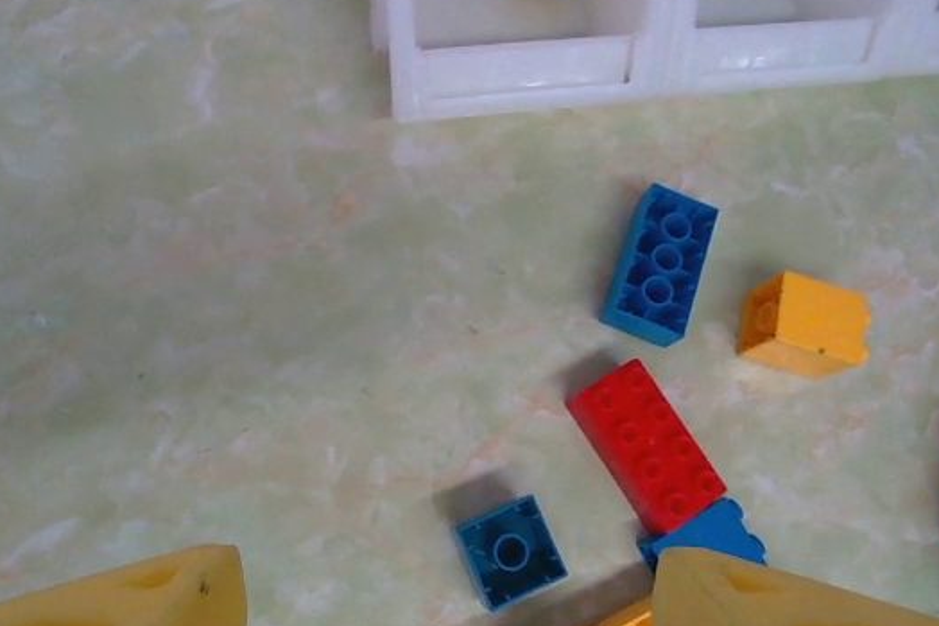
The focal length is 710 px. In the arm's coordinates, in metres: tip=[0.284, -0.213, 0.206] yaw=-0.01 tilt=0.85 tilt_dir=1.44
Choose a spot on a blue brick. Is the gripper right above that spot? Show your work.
Blue brick: at (653, 289)
Where the gripper would land: (380, 551)
Error right in the image ≈ 0.111 m
Error up in the image ≈ 0.108 m
Image right, in the arm's axes = (cos(yaw), sin(yaw)) = (cos(-0.01), sin(-0.01)) = (1.000, -0.010)
Image up, in the arm's axes = (-sin(yaw), cos(yaw)) = (0.010, 1.000)
Move = error right * image right + error up * image up = 0.111 * (1.000, -0.010) + 0.108 * (0.010, 1.000) = (0.112, 0.107) m
New position = tip + move = (0.284, -0.213) + (0.112, 0.107) = (0.396, -0.106) m
Length of the move = sqrt(0.112^2 + 0.107^2) = 0.155 m
Lined up (within 0.02 m)? 0.155 >= 0.02, so no
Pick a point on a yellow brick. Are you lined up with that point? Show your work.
Yellow brick: at (805, 325)
Where the gripper would land: (380, 551)
Error right in the image ≈ 0.169 m
Error up in the image ≈ 0.091 m
Image right, in the arm's axes = (cos(yaw), sin(yaw)) = (cos(-0.01), sin(-0.01)) = (1.000, -0.010)
Image up, in the arm's axes = (-sin(yaw), cos(yaw)) = (0.010, 1.000)
Move = error right * image right + error up * image up = 0.169 * (1.000, -0.010) + 0.091 * (0.010, 1.000) = (0.170, 0.089) m
New position = tip + move = (0.284, -0.213) + (0.170, 0.089) = (0.454, -0.124) m
Length of the move = sqrt(0.170^2 + 0.089^2) = 0.192 m
Lined up (within 0.02 m)? 0.192 >= 0.02, so no
